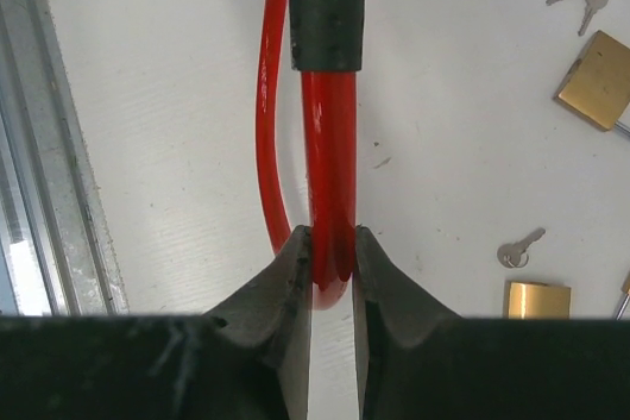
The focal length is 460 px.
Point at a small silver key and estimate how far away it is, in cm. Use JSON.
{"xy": [510, 254], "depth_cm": 37.1}
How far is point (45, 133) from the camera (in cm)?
38.8
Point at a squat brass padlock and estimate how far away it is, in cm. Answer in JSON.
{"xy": [531, 299], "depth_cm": 35.4}
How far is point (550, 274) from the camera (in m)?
0.371
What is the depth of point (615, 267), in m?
0.370
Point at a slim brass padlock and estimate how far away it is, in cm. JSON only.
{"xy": [603, 81], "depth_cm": 36.4}
